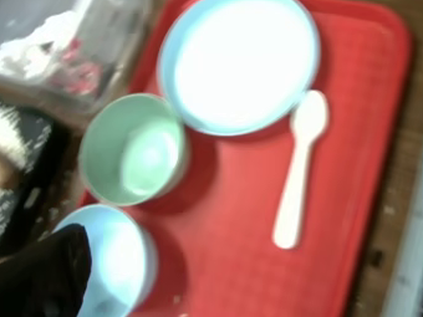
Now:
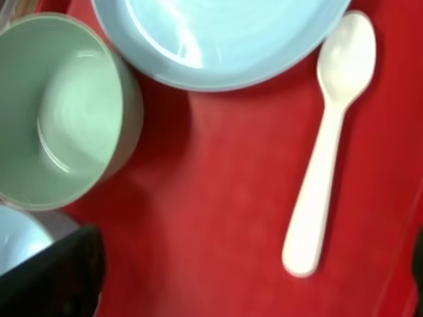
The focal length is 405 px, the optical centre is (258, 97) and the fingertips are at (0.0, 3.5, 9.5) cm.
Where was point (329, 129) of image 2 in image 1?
[300, 157]
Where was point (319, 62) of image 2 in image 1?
[291, 120]
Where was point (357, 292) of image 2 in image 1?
[322, 258]
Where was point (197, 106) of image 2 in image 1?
[220, 148]
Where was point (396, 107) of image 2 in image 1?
[339, 143]
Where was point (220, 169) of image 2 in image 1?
[235, 186]
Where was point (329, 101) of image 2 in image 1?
[299, 141]
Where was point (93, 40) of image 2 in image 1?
[164, 108]
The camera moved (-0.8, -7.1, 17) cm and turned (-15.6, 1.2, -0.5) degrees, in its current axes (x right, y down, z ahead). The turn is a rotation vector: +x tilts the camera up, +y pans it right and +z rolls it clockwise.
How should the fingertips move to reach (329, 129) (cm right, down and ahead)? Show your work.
Same point in image 1: (300, 157)
Lens distortion: small
With the camera's turn undone = (300, 157) rotated by (15.6, -1.2, 0.5) degrees = (291, 46)
Parallax in y = 46 - 129 = -83 px
Pixels from centre = 46 - 97 = -51 px
Depth = (focal length * move down - pixels from centre * move ahead) / parallax = (405 * (-7.1) - (-51) * 17) / (-83) = (-2875.5 - (-867)) / (-83) = -2008.5 / (-83) = 24.2 cm
Right of the camera = (x - centre x) * depth / focal length = (329 - 258) * 24.2 / 405 = 4.2 cm
Down from the camera = (y - centre y) * depth / focal length = (129 - 97) * 24.2 / 405 = 1.9 cm
From the fingertips = (right, down, depth) - fingertips = (4.2, 1.9, 24.2) - (0.0, 3.5, 9.5) = (4.2, -1.6, 14.7) cm
Between the fingers? no
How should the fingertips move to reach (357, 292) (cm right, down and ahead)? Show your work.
Same point in image 1: (322, 258)
Lens distortion: small
With the camera's turn undone = (322, 258) rotated by (15.6, -1.2, 0.5) degrees = (309, 140)
Parallax in y = 140 - 292 = -152 px
Pixels from centre = 140 - 97 = 43 px
Depth = (focal length * move down - pixels from centre * move ahead) / parallax = (405 * (-7.1) - 43 * 17) / (-152) = (-2875.5 - 731) / (-152) = -3606.5 / (-152) = 23.7 cm
Right of the camera ≈ 5.9 cm
Down from the camera ≈ 11.6 cm
From the fingertips = (right, down, depth) - fingertips = (5.9, 11.6, 23.7) - (0.0, 3.5, 9.5) = (5.9, 8.1, 14.2) cm
Between the fingers? no
